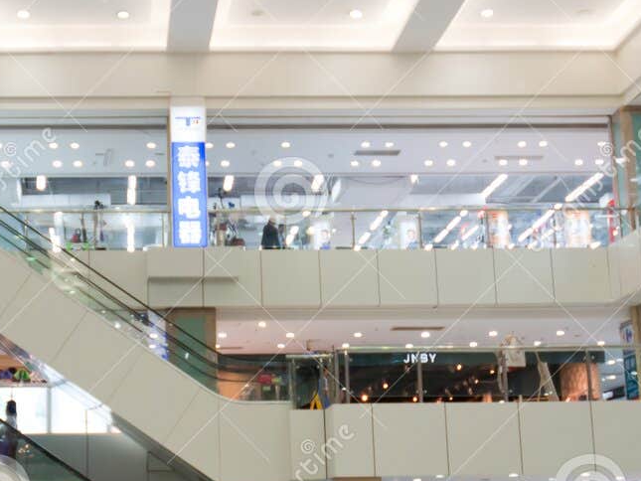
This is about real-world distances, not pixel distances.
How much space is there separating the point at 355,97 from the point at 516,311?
5.81m

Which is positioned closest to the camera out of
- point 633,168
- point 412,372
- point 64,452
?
point 412,372

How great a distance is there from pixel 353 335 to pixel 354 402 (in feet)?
28.5

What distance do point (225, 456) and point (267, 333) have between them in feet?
29.4

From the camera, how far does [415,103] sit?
77.3ft

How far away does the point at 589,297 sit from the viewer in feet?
72.2

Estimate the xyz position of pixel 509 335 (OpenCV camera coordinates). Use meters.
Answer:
(4.37, 2.30, 25.07)

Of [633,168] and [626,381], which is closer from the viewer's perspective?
[626,381]

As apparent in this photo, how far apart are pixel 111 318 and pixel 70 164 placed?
402 inches

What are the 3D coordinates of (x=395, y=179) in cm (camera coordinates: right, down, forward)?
(190, -158, 2854)

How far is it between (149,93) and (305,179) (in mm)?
6736

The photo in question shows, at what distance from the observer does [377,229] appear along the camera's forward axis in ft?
70.7

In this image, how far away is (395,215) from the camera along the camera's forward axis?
855 inches

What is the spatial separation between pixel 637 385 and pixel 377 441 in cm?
471

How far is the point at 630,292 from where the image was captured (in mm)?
21923

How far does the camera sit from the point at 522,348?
17042 millimetres

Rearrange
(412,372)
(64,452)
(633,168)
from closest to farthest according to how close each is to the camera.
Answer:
(412,372) → (64,452) → (633,168)

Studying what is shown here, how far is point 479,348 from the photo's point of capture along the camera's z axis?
16.8m

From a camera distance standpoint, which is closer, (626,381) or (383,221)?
(626,381)

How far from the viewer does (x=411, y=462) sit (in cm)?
1585

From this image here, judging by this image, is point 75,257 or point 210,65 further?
point 210,65

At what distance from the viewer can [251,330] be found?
24017mm

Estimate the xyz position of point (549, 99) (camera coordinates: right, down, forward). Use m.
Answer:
(4.87, -2.99, 24.07)
